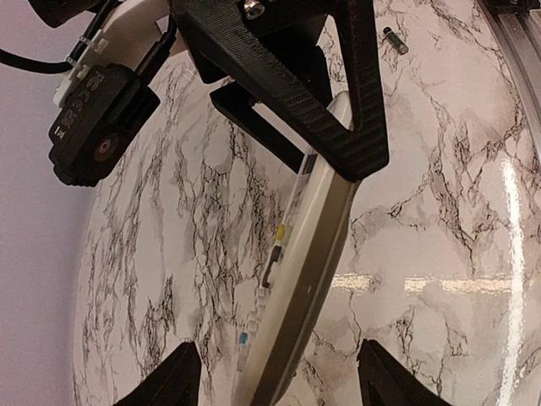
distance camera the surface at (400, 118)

Maybe 0.234 m.

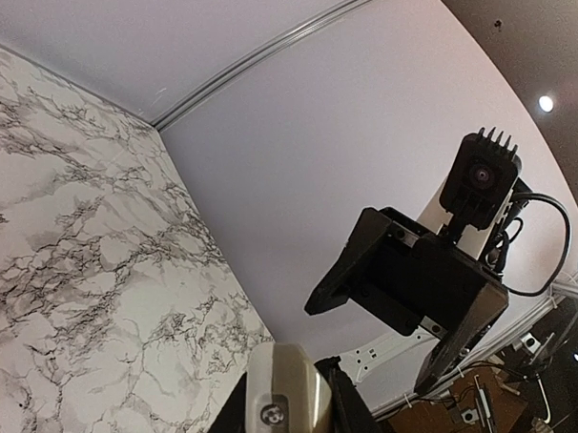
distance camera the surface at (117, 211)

Maybe 0.461 m.

